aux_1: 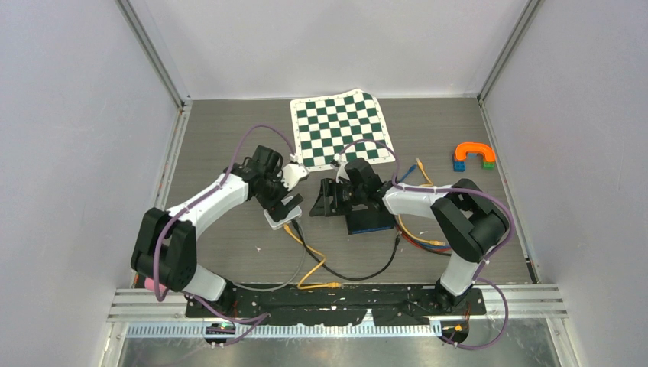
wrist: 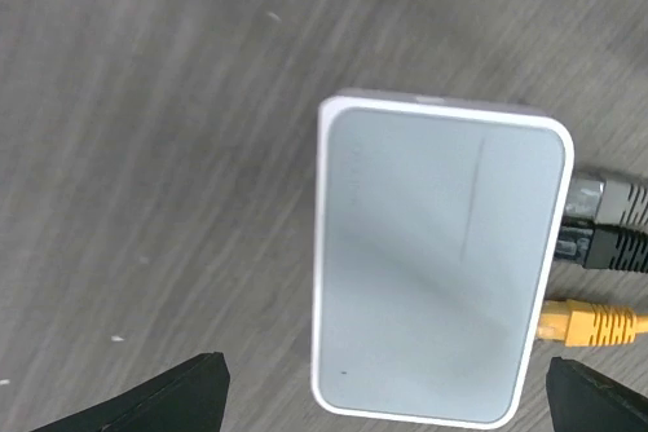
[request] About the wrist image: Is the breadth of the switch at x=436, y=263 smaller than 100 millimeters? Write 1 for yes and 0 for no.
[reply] 1
